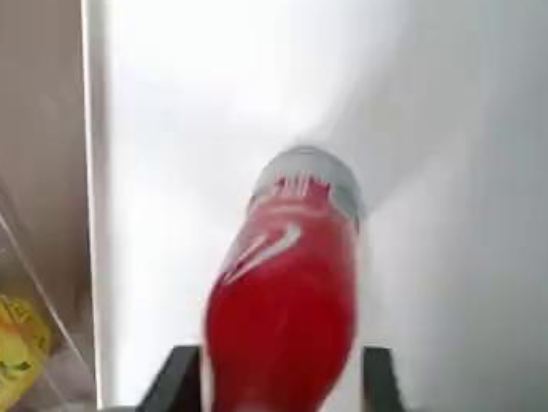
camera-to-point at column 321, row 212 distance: 22.4 centimeters
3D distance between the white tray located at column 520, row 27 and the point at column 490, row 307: 14.1 centimeters
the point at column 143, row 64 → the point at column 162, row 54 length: 1.1 centimeters
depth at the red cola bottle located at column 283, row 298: 17.4 centimeters
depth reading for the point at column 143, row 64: 29.2 centimeters
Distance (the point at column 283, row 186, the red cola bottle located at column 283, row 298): 8.5 centimeters
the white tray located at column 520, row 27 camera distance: 25.8 centimeters
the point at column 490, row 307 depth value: 31.4 centimeters
